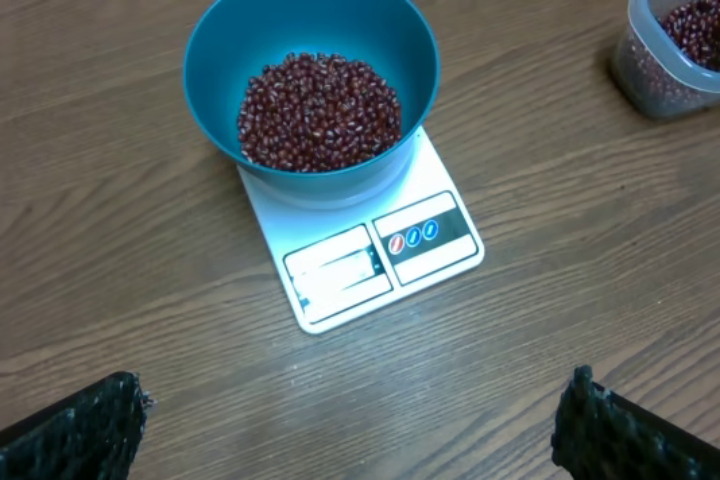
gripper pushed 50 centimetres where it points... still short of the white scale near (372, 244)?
no
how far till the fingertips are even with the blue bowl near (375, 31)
Something like 30.0 centimetres.
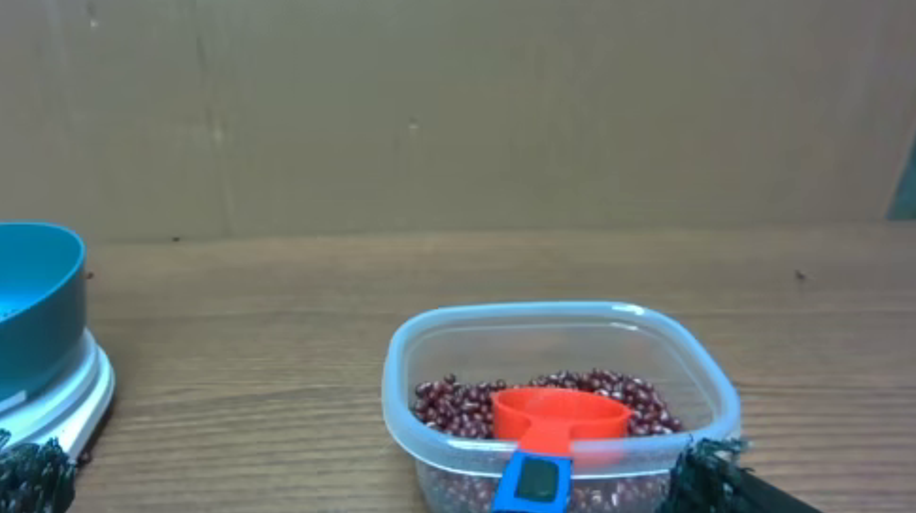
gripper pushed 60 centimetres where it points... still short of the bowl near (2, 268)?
no
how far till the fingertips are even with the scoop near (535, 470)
Something like 9.2 centimetres.
